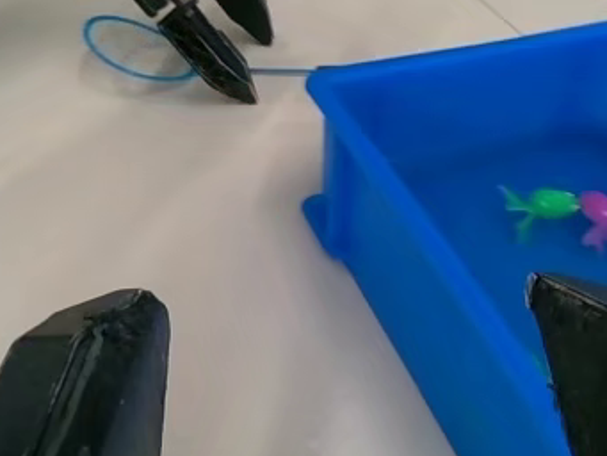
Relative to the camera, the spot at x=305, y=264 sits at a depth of 338 millimetres.
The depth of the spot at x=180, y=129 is 416 millimetres.
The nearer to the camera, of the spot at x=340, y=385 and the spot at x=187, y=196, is the spot at x=340, y=385.
